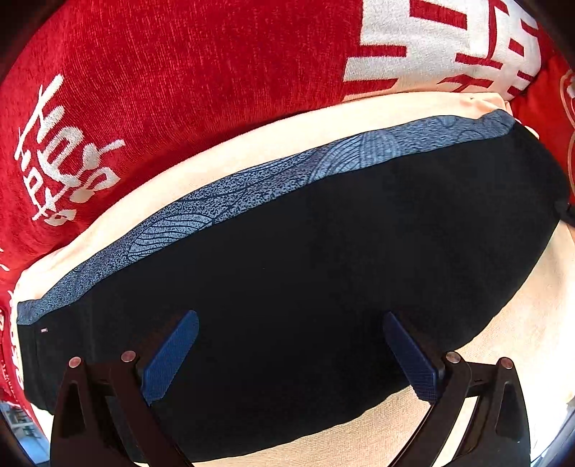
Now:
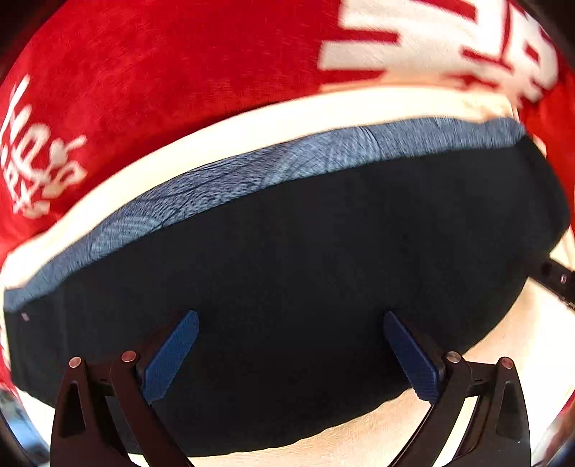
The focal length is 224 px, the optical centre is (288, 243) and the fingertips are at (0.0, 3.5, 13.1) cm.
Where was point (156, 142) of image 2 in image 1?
[196, 147]
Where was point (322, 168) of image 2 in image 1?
[356, 164]
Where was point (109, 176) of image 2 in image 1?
[144, 181]
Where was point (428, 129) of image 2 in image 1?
[436, 127]
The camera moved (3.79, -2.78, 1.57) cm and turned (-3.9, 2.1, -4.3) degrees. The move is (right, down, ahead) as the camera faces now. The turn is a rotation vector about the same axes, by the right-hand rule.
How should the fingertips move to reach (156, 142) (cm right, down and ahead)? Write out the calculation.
In image 1: (196, 147)
Lens distortion: too large to triangulate
Estimated depth ≈ 15.6 cm
Right of the camera ≈ -11.6 cm
Down from the camera ≈ -8.8 cm
From the fingertips = (right, down, depth) − fingertips = (-11.6, -8.8, 15.6) − (0.0, 3.5, 13.1) = (-11.6, -12.3, 2.5) cm
Would closing now pinch that exact spot? no
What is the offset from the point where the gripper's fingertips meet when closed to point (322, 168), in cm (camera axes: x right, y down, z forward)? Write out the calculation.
In image 1: (356, 164)
Lens distortion: too large to triangulate
Estimated depth ≈ 15.2 cm
Right of the camera ≈ 2.4 cm
Down from the camera ≈ -5.3 cm
From the fingertips = (right, down, depth) − fingertips = (2.4, -5.3, 15.2) − (0.0, 3.5, 13.1) = (2.4, -8.8, 2.1) cm
Would closing now pinch that exact spot? no
